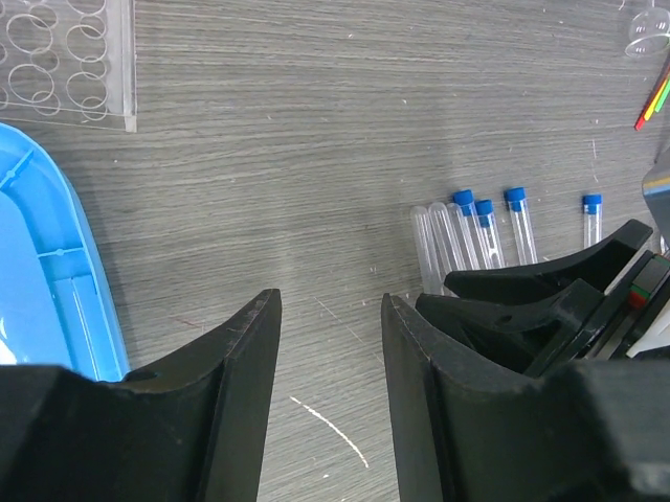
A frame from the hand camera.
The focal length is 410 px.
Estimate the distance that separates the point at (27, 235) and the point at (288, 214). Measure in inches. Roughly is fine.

Around 5 in

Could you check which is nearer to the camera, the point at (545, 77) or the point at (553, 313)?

The point at (553, 313)

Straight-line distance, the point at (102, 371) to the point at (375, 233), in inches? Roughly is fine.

Around 7 in

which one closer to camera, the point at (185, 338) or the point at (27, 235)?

The point at (27, 235)

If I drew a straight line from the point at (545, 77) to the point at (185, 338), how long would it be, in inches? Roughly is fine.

Around 13 in

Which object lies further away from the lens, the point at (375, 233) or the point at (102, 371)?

The point at (375, 233)

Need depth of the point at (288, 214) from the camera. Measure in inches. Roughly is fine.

Around 10 in

